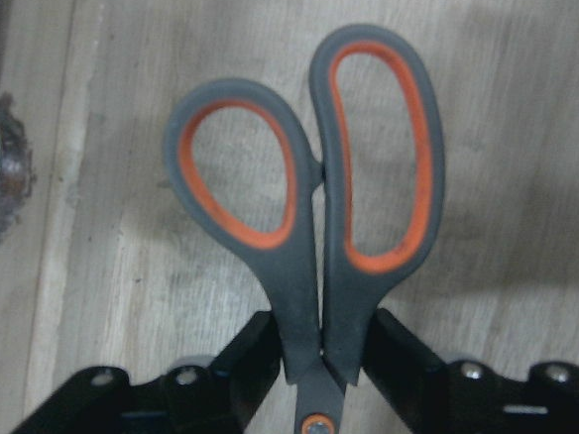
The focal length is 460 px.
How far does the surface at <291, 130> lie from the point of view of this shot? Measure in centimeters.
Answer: 12.4
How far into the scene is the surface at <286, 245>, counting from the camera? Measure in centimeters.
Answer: 12.6
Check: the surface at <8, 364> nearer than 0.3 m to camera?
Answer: yes
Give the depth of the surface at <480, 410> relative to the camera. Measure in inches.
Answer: 3.5
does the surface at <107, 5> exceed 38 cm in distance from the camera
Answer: no
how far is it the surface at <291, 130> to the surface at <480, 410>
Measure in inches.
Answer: 3.1
